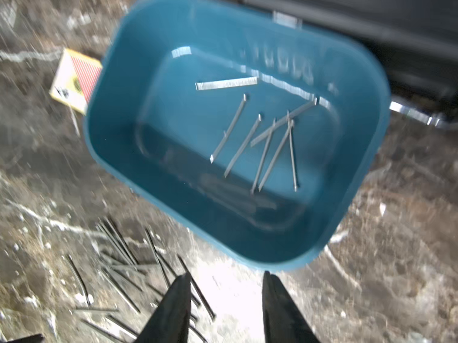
the move, not forward, that aims the claw at the teal storage box located at (124,74)? Roughly is fine.
112 mm left and 72 mm up to line up with the teal storage box located at (124,74).

What depth would a depth sensor at the camera report for the teal storage box located at (124,74)? Roughly is fine.
225 mm, roughly.

up or down in the cam view to aim at the orange-white card box located at (77,80)
That's a move up.

Would the hand remain short of the orange-white card box located at (77,80) following a 100 mm forward move along its axis?
yes

In tool terms, how much left/right and up/down until the tool tip points at the black ribbed case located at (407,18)? Roughly is fine.
Move 120 mm right and 109 mm up to align with the black ribbed case.

How much does the wrist need to advance for the fingertips to be even with the black ribbed case? Roughly is fine.
Close to 99 mm.

Is the tool tip left of the orange-white card box located at (77,80)?
no

